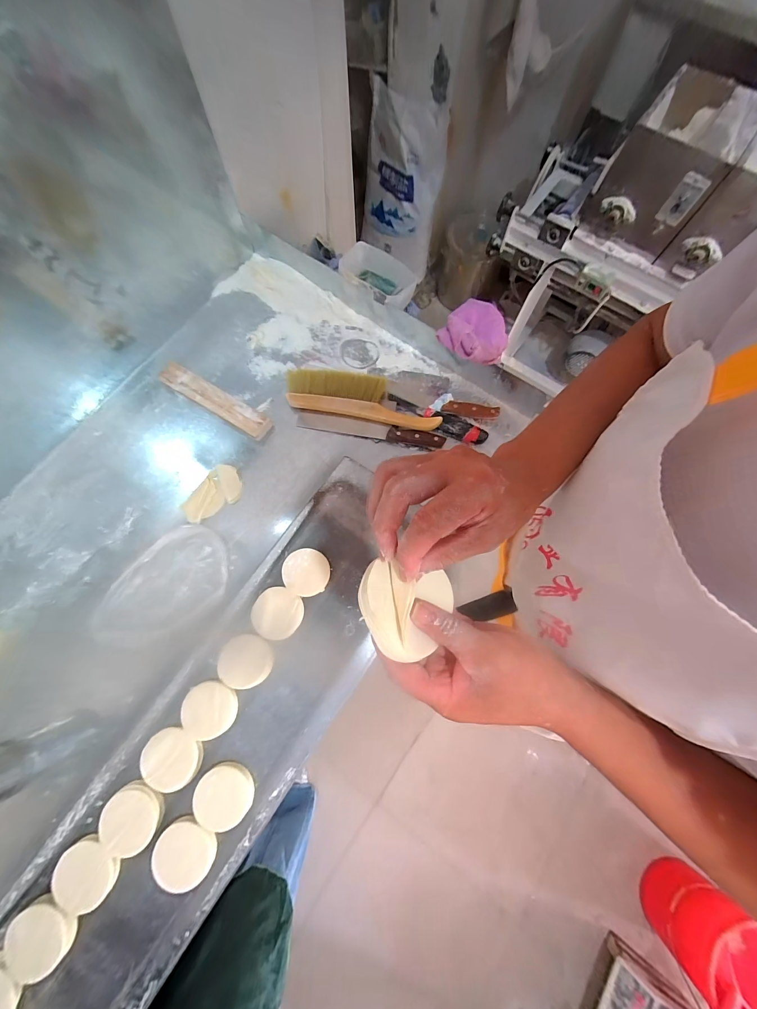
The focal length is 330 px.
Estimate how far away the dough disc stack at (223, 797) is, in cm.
51.9
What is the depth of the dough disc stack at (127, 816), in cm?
50.9
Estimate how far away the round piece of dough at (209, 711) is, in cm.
55.1
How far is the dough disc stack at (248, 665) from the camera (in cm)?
56.1
